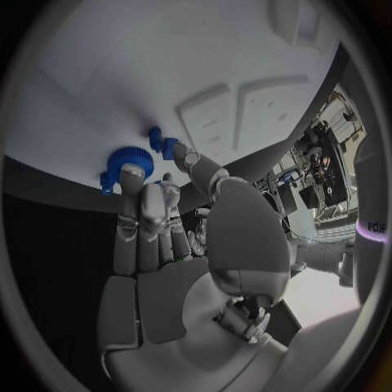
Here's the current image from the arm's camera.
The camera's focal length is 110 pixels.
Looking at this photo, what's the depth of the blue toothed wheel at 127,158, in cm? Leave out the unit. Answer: 10.3
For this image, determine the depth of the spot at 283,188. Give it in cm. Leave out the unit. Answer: 103.4
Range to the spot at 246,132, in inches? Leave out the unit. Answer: 5.7
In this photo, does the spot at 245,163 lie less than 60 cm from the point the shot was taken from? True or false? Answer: true
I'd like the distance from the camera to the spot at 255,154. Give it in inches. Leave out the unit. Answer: 9.5
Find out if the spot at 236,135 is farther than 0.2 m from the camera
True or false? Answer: false
